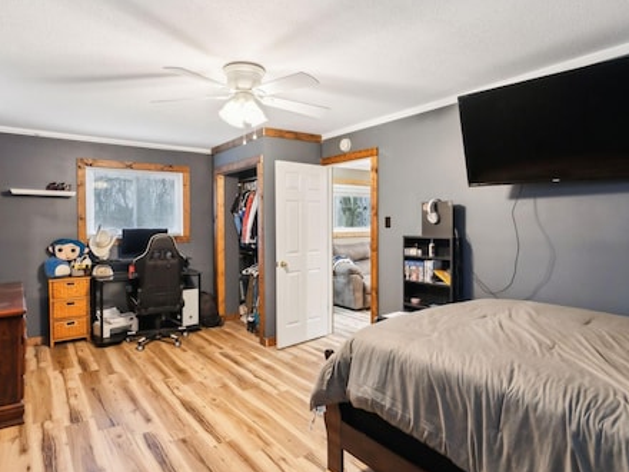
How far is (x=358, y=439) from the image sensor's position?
2.00 meters

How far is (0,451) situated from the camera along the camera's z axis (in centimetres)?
227

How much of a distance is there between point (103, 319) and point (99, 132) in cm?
212

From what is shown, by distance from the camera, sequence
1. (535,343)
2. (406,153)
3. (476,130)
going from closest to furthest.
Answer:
(535,343) → (476,130) → (406,153)

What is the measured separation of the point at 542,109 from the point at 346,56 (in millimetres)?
1318

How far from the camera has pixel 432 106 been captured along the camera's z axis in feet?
11.6

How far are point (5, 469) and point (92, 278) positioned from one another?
99.6 inches

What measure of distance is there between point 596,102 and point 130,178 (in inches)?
190

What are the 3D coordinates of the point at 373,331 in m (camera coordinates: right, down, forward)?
(0.30, 0.50, 2.06)

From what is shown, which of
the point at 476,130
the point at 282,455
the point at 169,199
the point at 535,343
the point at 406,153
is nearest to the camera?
the point at 535,343

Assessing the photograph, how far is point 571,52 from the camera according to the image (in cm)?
258

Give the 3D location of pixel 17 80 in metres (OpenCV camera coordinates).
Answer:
(-2.19, -1.14, 2.78)

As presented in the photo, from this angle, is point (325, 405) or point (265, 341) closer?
point (325, 405)

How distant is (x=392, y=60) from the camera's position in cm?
259

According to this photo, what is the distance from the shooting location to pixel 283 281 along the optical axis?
4.28 m

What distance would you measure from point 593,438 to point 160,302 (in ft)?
12.8

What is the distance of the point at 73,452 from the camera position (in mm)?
2281

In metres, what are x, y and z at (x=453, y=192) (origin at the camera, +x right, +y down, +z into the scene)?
(1.20, -0.38, 3.44)

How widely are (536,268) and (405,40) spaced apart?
6.22ft

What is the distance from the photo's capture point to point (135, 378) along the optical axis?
3376mm

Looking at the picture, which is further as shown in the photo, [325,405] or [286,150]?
[286,150]

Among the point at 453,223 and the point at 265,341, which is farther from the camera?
the point at 265,341

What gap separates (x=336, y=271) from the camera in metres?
5.98
